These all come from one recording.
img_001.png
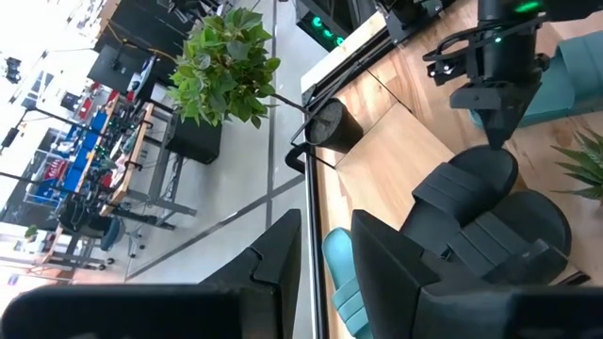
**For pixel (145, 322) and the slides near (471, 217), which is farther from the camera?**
The slides near (471, 217).

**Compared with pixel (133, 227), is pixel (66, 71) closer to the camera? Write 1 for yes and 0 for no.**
1

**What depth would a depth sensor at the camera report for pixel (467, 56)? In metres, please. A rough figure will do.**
0.4 m.

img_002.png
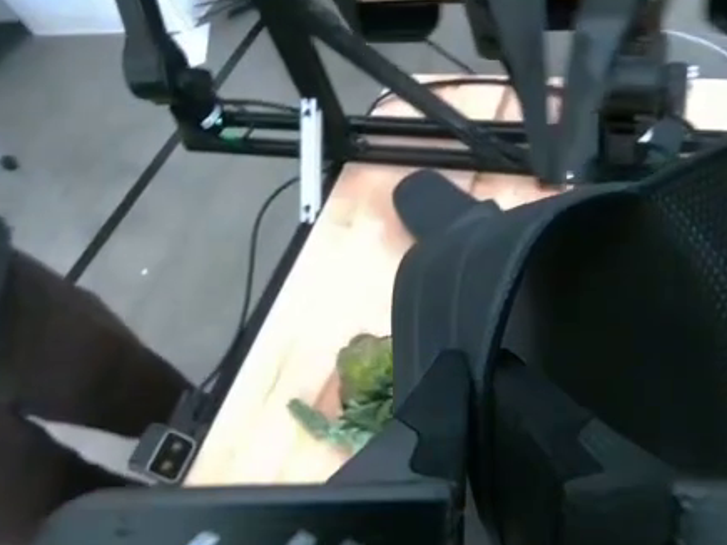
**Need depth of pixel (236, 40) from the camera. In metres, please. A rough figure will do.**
3.1 m.

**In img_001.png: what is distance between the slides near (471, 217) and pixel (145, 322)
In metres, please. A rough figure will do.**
0.4 m.

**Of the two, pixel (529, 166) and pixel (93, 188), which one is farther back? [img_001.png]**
Pixel (93, 188).

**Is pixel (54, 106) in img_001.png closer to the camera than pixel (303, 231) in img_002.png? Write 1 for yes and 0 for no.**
0

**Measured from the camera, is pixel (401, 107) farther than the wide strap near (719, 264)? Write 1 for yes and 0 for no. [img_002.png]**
1

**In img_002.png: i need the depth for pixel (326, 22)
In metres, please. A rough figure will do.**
0.6 m.

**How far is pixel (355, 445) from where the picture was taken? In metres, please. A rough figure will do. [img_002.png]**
0.5 m.

